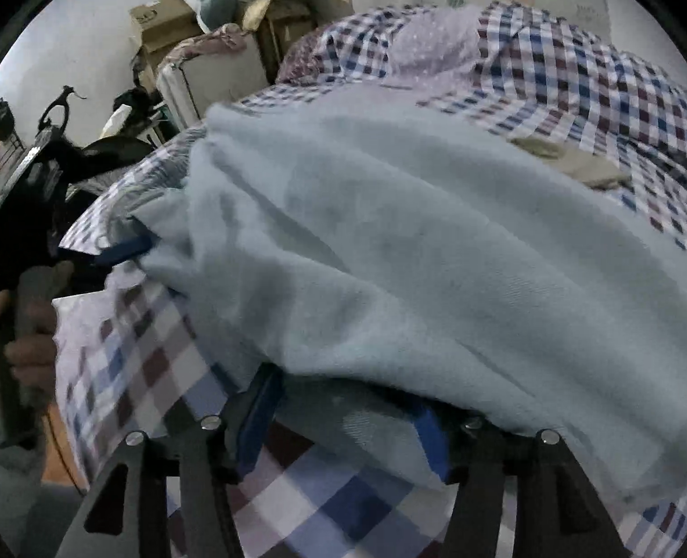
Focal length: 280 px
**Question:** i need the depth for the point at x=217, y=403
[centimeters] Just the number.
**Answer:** 13.8

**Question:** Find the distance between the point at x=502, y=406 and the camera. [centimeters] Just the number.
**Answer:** 7.7

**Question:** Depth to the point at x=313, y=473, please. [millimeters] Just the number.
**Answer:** 109

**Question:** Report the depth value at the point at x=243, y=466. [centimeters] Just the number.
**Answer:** 6.3

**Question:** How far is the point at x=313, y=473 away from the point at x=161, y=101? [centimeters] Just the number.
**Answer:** 163.5

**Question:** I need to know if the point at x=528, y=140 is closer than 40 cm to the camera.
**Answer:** Yes.

